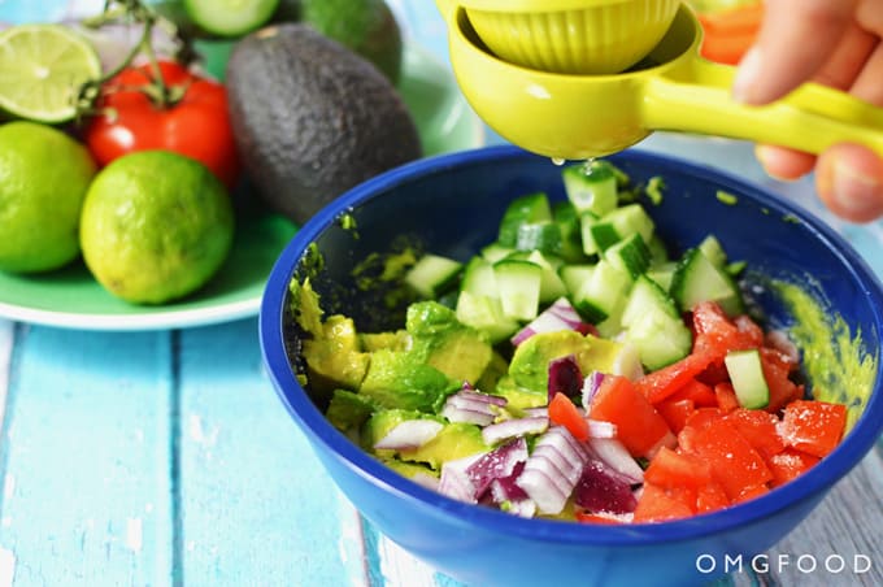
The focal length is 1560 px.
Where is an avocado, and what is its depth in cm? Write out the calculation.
Position in the image: (312, 118)
Edge pixels: (236, 46), (377, 173)
Apparent size = √((377 - 236)² + (173 - 46)²) = 190 px
Physical size ≈ 7.3 cm
Depth = focal length · physical size / apparent size = 1560 · 7.3 / 190 = 59.9 cm
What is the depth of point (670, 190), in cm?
53.9
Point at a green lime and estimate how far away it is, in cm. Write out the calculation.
Position in the image: (156, 226)
Edge pixels: (95, 277), (214, 177)
Apparent size = √((214 - 95)² + (277 - 177)²) = 155 px
Physical size ≈ 5.6 cm
Depth = focal length · physical size / apparent size = 1560 · 5.6 / 155 = 56.4 cm
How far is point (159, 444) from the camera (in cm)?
53.0
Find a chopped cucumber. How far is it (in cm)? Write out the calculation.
Position in the image: (704, 283)
Edge pixels: (677, 268), (743, 305)
Apparent size = √((743 - 677)² + (305 - 268)²) = 76 px
Physical size ≈ 2.5 cm
Depth = focal length · physical size / apparent size = 1560 · 2.5 / 76 = 51.3 cm
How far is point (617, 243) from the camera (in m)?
0.52
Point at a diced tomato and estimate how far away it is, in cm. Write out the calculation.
Position in the image: (631, 416)
Edge pixels: (601, 382), (659, 446)
Apparent size = √((659 - 601)² + (446 - 382)²) = 86 px
Physical size ≈ 2.6 cm
Depth = focal length · physical size / apparent size = 1560 · 2.6 / 86 = 47.2 cm
